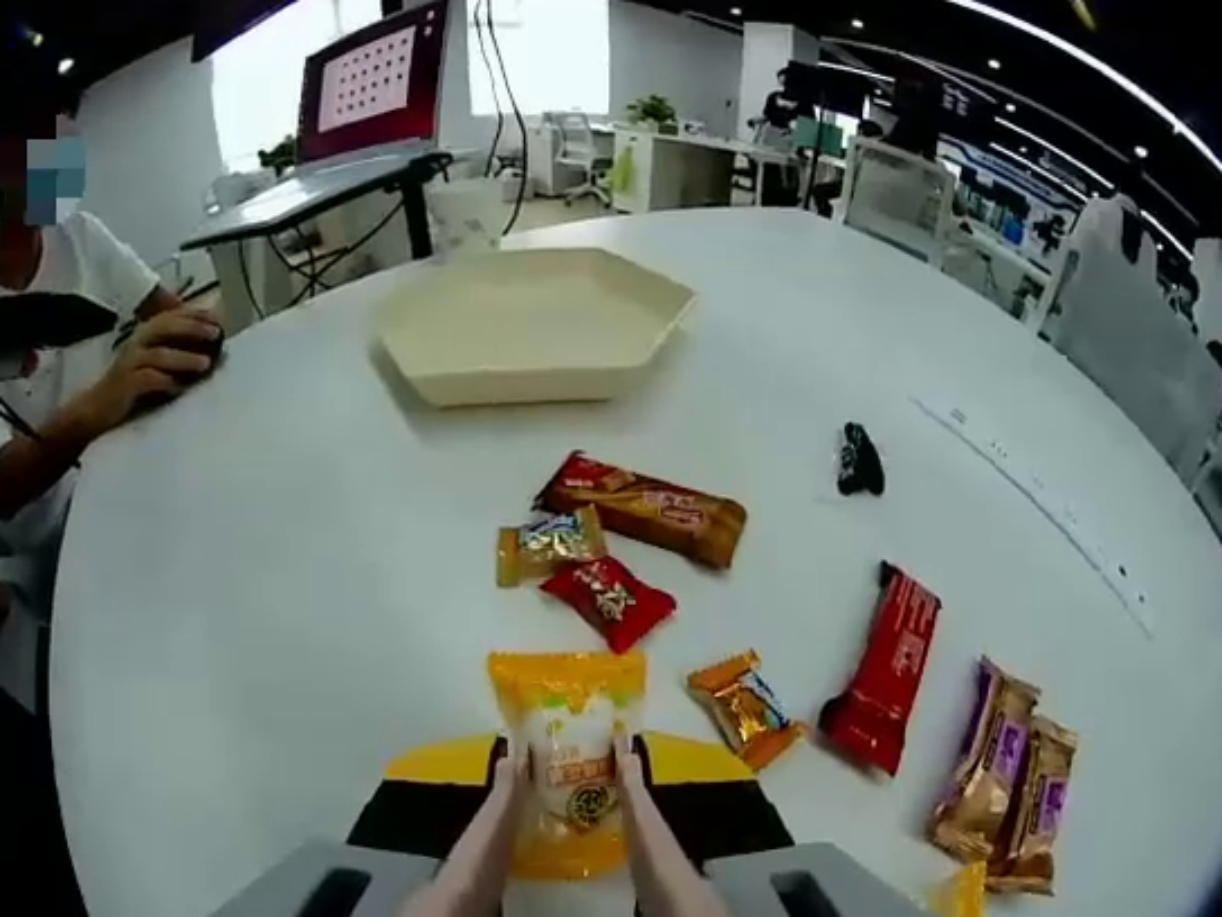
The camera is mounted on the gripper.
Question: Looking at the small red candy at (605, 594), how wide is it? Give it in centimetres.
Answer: 2 cm

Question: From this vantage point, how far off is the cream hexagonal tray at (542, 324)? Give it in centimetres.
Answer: 31 cm

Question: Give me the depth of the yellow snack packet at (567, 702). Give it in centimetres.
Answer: 14 cm

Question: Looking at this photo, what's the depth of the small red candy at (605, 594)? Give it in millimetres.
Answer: 162 mm

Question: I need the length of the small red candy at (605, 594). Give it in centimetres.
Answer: 4 cm

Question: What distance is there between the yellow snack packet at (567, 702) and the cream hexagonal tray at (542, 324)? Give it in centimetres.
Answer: 26 cm

